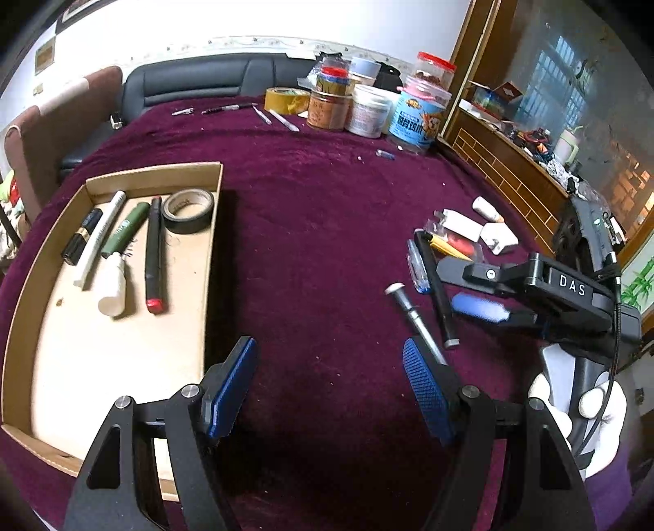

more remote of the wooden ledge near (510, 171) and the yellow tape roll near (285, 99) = The wooden ledge.
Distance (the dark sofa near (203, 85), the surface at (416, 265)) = 1.499 m.
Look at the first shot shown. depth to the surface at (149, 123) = 0.373 m.
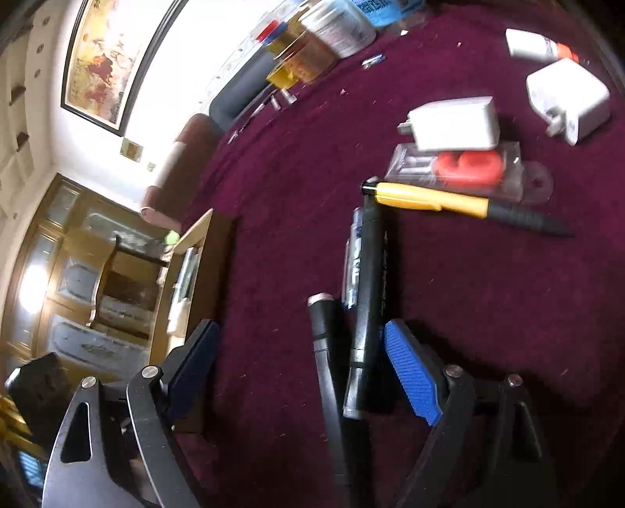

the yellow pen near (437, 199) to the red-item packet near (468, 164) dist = 0.029 m.
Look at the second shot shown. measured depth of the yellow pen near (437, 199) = 0.113 m.
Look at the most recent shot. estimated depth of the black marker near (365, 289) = 0.123 m.
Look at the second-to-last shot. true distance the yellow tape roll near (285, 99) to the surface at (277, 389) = 0.566 m.
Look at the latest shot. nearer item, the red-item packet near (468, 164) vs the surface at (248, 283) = The red-item packet near (468, 164).
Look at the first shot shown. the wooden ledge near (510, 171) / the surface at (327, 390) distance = 1.170 m.
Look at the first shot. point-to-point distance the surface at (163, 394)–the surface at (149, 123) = 0.565 m.
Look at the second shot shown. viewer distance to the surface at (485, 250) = 0.094 m.
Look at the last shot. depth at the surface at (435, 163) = 0.119 m.
